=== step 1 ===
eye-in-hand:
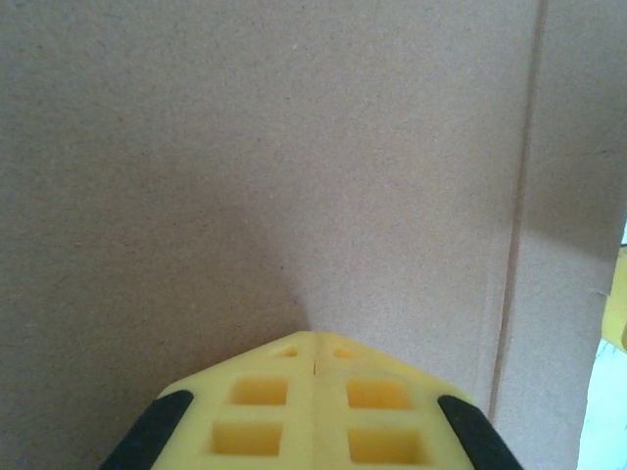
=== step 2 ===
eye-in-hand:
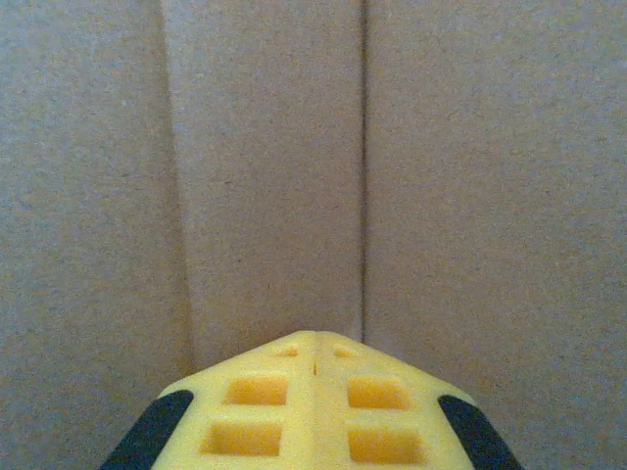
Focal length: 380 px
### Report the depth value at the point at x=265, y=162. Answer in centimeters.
8.3

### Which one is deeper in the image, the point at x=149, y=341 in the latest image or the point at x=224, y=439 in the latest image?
point at x=149, y=341 in the latest image

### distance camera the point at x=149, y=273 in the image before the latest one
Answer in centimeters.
7.0

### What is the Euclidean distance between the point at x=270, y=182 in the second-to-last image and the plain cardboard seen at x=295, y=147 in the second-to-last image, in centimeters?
1.0

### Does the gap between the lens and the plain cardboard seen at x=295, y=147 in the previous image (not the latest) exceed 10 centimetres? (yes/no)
No.

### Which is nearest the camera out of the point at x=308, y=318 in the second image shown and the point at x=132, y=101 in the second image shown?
point at x=132, y=101 in the second image shown

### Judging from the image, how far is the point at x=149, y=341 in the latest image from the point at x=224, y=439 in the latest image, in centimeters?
3.2

